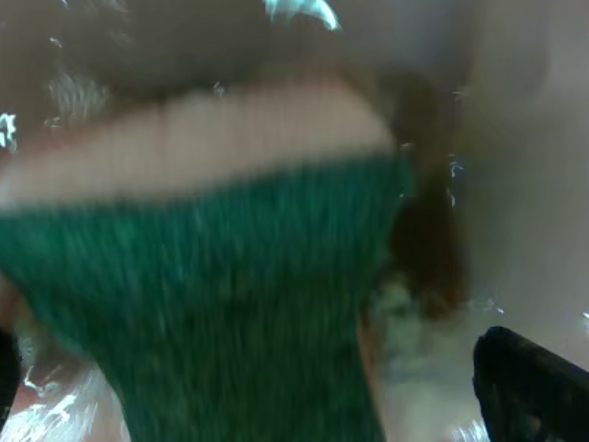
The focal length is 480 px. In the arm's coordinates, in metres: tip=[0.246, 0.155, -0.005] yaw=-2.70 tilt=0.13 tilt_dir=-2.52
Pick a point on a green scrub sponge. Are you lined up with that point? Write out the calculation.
Green scrub sponge: pixel (203, 267)
Where the gripper would land: (242, 348)
Error right in the picture ≈ -0.007 m
Error up in the picture ≈ 0.027 m
Picture right, in the arm's axes = (cos(yaw), sin(yaw)) = (cos(-2.70), sin(-2.70)) = (-0.904, -0.427)
Picture up, in the arm's axes = (-sin(yaw), cos(yaw)) = (0.427, -0.904)
Move = error right · picture right + error up · picture up = -0.007 · (-0.904, -0.427) + 0.027 · (0.427, -0.904) = (0.018, -0.021) m
New position = tip + move = (0.246, 0.155) + (0.018, -0.021) = (0.264, 0.134) m
Length of the move = √(0.018² + (-0.021)²) = 0.028 m
Lined up (within 0.02 m)? 0.028 ≥ 0.02, so no
